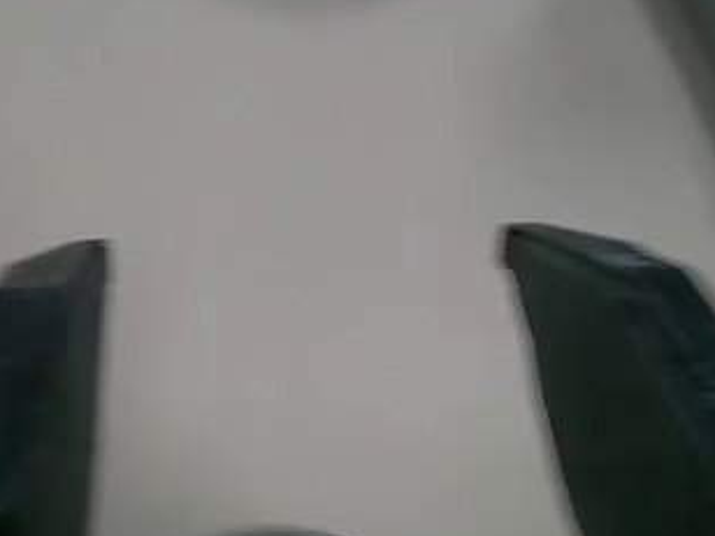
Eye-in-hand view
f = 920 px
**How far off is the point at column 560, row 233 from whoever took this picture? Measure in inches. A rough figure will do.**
4 inches

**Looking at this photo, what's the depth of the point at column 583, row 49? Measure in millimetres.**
329 millimetres

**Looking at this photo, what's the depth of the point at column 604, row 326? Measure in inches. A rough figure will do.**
3 inches

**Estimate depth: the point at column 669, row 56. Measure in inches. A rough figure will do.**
13 inches

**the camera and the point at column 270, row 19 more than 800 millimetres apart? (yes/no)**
no

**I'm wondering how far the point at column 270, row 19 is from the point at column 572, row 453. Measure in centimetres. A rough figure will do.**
29 centimetres

